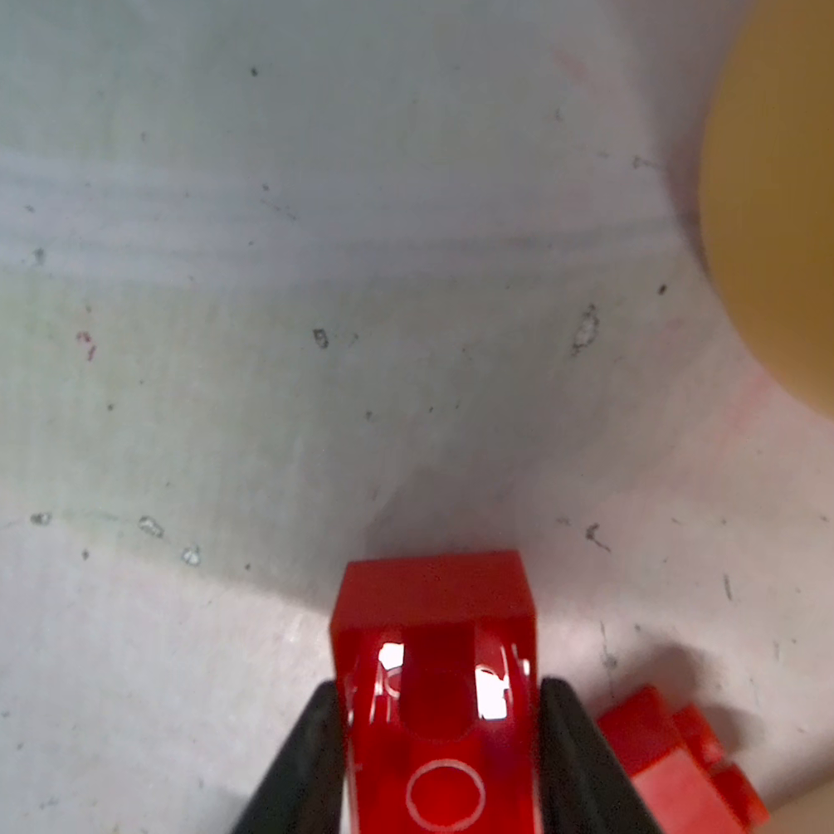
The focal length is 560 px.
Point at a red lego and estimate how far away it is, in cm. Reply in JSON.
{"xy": [436, 621], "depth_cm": 8.4}
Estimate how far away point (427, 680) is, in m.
0.084
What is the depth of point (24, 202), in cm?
9.4
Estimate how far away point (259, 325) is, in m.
0.098
